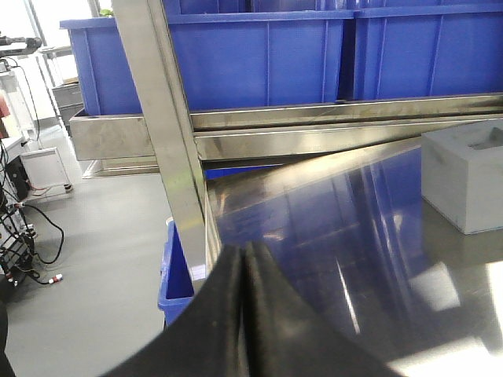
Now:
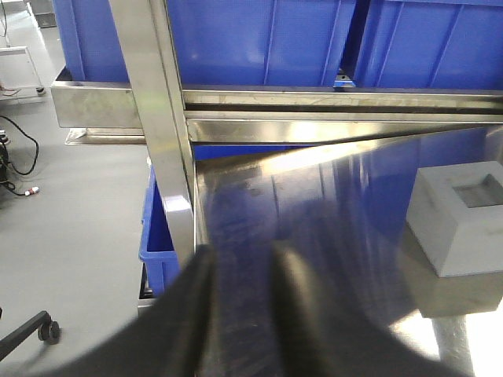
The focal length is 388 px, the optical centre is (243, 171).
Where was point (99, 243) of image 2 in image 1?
[120, 324]
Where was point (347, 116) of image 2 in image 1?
[351, 125]
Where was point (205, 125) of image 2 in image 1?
[213, 142]
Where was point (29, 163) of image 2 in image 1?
[54, 253]
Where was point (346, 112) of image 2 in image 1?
[350, 124]
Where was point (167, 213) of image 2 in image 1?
[182, 241]
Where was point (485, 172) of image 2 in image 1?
[490, 127]
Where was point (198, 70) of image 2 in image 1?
[204, 99]
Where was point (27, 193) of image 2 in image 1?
[51, 281]
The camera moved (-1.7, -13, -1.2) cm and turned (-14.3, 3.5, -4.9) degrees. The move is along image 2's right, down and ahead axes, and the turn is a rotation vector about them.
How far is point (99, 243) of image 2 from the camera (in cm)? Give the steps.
In image 1: (120, 324)
Lens distortion: small
Corrected for the turn = (120, 324) rotated by (14.3, -3.5, 4.9) degrees = (93, 211)
Disparity in y = 211 - 243 = -32 px
Pixels from centre = 211 - 171 = 40 px
Depth = (focal length * move down - pixels from centre * move ahead) / disparity = (388 * (-13) - 40 * (-1.2)) / (-32) = (-5044 - (-48)) / (-32) = -4996 / (-32) = 156.1 cm
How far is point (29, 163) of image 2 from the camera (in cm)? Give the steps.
In image 1: (54, 253)
Lens distortion: small
Corrected for the turn = (54, 253) rotated by (14.3, -3.5, 4.9) degrees = (25, 138)
Disparity in y = 138 - 163 = -25 px
Pixels from centre = 138 - 171 = -33 px
Depth = (focal length * move down - pixels from centre * move ahead) / disparity = (388 * (-13) - (-33) * (-1.2)) / (-25) = (-5044 - 39.6) / (-25) = -5083.6 / (-25) = 203.3 cm
